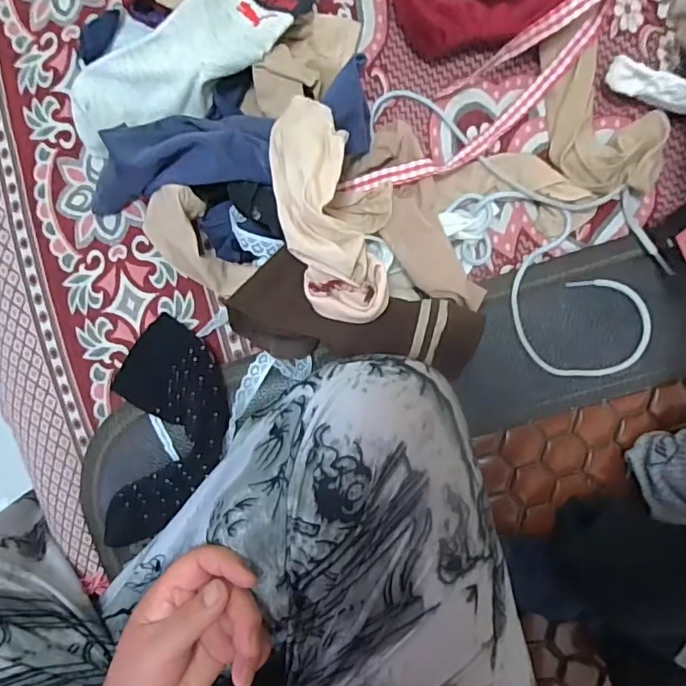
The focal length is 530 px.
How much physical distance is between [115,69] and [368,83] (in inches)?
7.67

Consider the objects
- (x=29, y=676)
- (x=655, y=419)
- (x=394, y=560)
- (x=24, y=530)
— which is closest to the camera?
(x=394, y=560)

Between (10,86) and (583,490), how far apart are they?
22.77 inches

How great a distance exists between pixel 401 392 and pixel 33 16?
0.441m

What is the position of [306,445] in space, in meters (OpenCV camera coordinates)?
(-0.024, 0.066, 0.325)

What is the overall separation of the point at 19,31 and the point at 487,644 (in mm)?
599

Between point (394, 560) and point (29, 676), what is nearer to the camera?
point (394, 560)

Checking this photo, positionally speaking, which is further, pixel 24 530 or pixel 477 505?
pixel 24 530

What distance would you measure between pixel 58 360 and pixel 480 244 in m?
0.364

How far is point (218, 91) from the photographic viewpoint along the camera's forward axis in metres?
0.424

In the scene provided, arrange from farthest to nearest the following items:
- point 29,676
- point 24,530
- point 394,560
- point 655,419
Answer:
point 24,530 → point 655,419 → point 29,676 → point 394,560

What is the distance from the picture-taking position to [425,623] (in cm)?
31.8

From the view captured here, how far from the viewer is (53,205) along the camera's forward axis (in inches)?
17.75

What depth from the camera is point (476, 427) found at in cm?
42.2

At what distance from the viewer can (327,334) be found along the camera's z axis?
1.264ft

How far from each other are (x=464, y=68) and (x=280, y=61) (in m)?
0.150

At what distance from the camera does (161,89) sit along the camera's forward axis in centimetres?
41.9

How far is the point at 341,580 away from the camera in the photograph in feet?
1.032

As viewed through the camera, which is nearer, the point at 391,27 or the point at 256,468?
the point at 256,468

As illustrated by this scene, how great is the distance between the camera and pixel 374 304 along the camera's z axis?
1.159 ft

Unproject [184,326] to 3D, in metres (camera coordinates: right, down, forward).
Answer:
(-0.133, -0.011, 0.437)

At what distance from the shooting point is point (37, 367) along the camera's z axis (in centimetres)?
44.6

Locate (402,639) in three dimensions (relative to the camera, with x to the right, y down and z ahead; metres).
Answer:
(0.037, 0.189, 0.317)
